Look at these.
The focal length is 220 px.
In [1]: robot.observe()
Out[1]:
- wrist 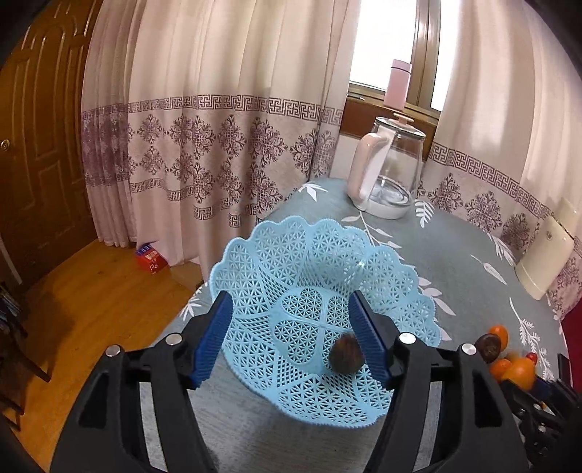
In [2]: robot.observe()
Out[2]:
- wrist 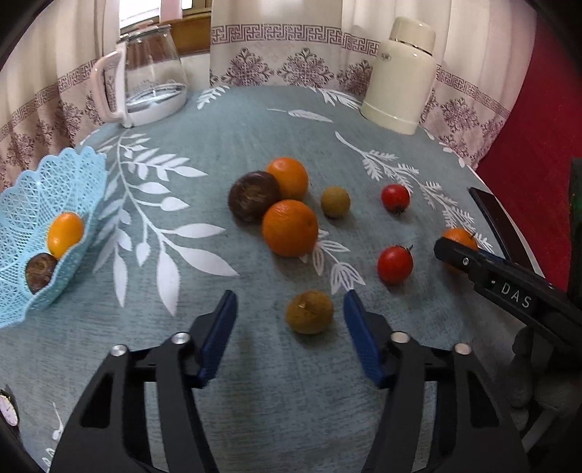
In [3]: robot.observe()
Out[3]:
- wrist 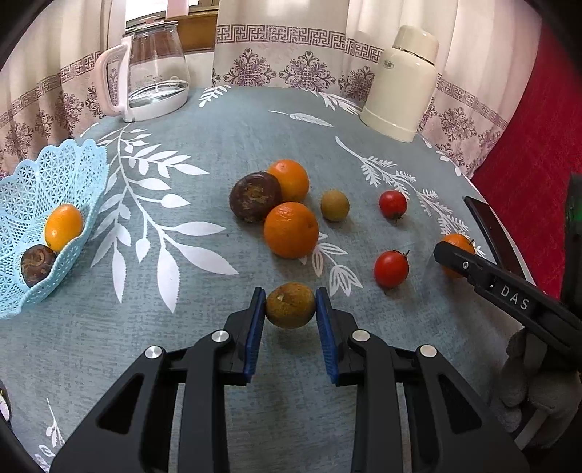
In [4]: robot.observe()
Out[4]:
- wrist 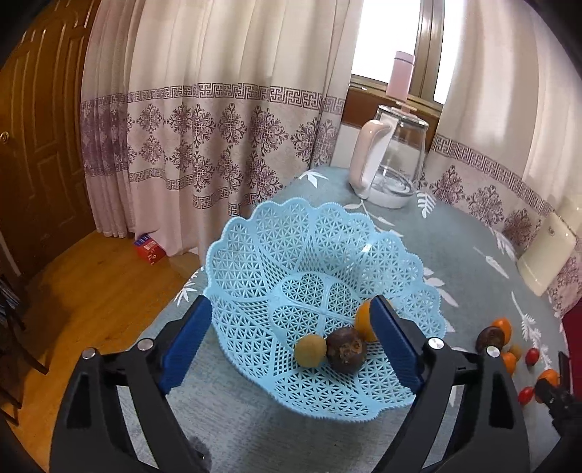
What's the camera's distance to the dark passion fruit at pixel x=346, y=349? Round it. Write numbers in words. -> fifteen centimetres
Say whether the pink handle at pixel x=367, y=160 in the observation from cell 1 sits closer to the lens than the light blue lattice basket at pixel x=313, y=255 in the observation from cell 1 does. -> no
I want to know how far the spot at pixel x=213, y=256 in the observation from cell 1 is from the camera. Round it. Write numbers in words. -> ninety-two centimetres
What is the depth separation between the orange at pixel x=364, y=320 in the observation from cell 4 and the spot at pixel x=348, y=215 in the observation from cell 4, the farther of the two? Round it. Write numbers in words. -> seven centimetres
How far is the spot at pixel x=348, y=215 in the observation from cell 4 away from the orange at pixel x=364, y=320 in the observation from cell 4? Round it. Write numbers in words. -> twelve centimetres
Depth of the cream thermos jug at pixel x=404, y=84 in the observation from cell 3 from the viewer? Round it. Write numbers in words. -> twenty-nine centimetres
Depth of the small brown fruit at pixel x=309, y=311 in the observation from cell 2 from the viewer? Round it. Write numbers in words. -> twelve centimetres
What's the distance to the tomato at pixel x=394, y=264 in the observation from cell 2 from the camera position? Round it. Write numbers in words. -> fourteen centimetres
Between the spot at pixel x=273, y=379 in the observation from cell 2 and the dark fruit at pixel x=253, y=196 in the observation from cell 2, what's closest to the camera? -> the spot at pixel x=273, y=379 in the observation from cell 2
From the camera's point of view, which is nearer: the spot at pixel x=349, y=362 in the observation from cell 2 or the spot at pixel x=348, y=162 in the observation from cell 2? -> the spot at pixel x=349, y=362 in the observation from cell 2
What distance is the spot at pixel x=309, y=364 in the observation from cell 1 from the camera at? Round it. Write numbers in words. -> eighteen centimetres
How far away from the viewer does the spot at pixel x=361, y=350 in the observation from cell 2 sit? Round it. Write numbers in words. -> eight centimetres
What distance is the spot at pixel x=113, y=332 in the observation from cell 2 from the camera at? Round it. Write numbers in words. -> eleven centimetres
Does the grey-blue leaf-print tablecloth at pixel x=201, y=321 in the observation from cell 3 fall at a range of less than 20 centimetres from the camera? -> yes
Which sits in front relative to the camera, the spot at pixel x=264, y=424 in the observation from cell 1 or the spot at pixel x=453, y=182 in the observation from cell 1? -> the spot at pixel x=264, y=424 in the observation from cell 1
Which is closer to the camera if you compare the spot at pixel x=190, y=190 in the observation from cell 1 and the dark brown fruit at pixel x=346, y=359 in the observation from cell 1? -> the dark brown fruit at pixel x=346, y=359 in the observation from cell 1
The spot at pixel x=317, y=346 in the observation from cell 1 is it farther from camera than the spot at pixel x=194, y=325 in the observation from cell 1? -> yes
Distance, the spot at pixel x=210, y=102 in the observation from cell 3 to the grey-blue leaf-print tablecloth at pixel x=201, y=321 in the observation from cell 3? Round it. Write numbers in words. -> forty centimetres
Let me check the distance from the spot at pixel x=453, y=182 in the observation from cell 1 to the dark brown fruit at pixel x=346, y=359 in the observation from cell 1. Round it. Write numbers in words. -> sixty-one centimetres
